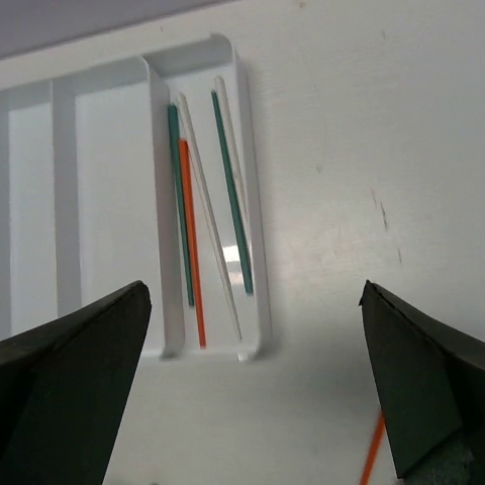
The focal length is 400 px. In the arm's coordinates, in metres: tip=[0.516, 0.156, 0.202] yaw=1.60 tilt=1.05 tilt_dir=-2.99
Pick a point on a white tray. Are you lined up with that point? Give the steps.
White tray: pixel (64, 212)
Spot straight below the gripper: (312, 300)
Error right in the picture ≈ -0.238 m
Error up in the picture ≈ 0.083 m
Picture right, in the arm's axes = (cos(yaw), sin(yaw)) = (cos(1.60), sin(1.60)) = (-0.029, 1.000)
Picture up, in the arm's axes = (-sin(yaw), cos(yaw)) = (-1.000, -0.029)
Move = error right × picture right + error up × picture up = -0.238 × (-0.029, 1.000) + 0.083 × (-1.000, -0.029) = (-0.076, -0.240) m
Target = tip + move = (0.516, 0.156) + (-0.076, -0.240) = (0.440, -0.084) m
Length of the move = √((-0.076)² + (-0.240)²) = 0.252 m
Lined up (within 0.02 m)? 0.252 ≥ 0.02, so no
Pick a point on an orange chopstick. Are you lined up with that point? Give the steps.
Orange chopstick: pixel (187, 189)
Spot straight below the gripper: (312, 300)
Error right in the picture ≈ -0.111 m
Error up in the picture ≈ 0.098 m
Picture right, in the arm's axes = (cos(yaw), sin(yaw)) = (cos(1.60), sin(1.60)) = (-0.029, 1.000)
Picture up, in the arm's axes = (-sin(yaw), cos(yaw)) = (-1.000, -0.029)
Move = error right × picture right + error up × picture up = -0.111 × (-0.029, 1.000) + 0.098 × (-1.000, -0.029) = (-0.095, -0.114) m
Target = tip + move = (0.516, 0.156) + (-0.095, -0.114) = (0.421, 0.042) m
Length of the move = √((-0.095)² + (-0.114)²) = 0.148 m
Lined up (within 0.02 m)? 0.148 ≥ 0.02, so no
